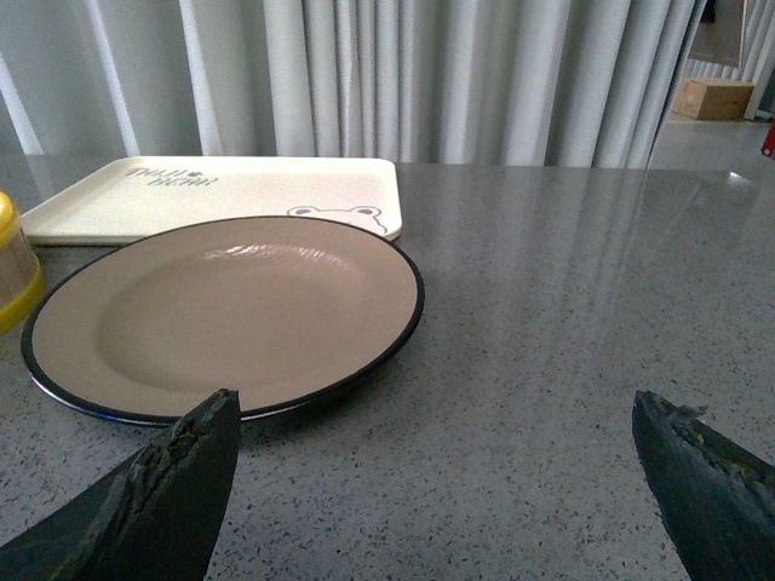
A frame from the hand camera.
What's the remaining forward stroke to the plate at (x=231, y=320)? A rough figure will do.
19 cm
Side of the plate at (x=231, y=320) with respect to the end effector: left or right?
left
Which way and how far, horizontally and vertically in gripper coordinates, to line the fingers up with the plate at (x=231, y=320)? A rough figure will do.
left by 11 cm, down by 11 cm
